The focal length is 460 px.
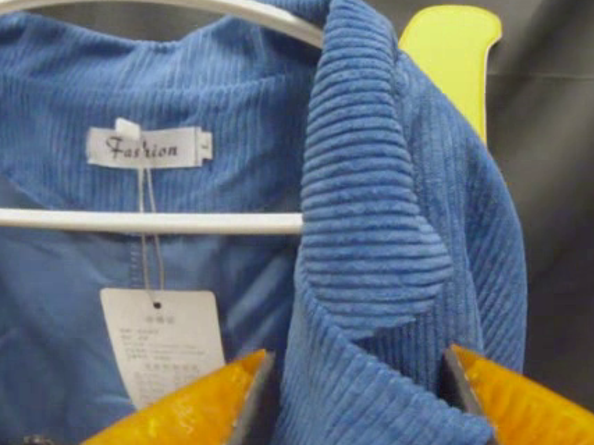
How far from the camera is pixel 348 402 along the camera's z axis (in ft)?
0.338

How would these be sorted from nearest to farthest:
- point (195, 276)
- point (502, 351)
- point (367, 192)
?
point (367, 192) < point (502, 351) < point (195, 276)

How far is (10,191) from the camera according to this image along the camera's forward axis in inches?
6.36

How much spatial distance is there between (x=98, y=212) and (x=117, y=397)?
98mm

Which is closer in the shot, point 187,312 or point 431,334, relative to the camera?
point 431,334

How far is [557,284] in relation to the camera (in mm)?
572

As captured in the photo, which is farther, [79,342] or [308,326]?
[79,342]

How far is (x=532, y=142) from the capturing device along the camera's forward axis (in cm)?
52.0

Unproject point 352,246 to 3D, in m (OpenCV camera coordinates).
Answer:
(0.013, 0.007, 0.105)

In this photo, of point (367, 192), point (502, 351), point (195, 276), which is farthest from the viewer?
point (195, 276)

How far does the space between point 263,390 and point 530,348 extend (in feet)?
2.087

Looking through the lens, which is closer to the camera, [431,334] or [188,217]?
[431,334]

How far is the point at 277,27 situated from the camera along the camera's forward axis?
5.22 inches

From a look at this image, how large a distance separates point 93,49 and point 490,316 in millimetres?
191

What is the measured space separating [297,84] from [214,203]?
5.6 centimetres

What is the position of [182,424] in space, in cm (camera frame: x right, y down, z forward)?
(-3.0, 5.7, 9.9)

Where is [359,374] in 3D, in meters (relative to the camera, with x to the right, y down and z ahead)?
(0.014, 0.042, 0.102)

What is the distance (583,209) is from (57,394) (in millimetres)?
635

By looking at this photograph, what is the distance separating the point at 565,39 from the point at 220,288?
583 mm

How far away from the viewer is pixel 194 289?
16.9cm

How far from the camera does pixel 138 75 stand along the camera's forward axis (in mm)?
160

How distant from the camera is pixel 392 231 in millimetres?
103

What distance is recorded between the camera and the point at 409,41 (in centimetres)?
51.0
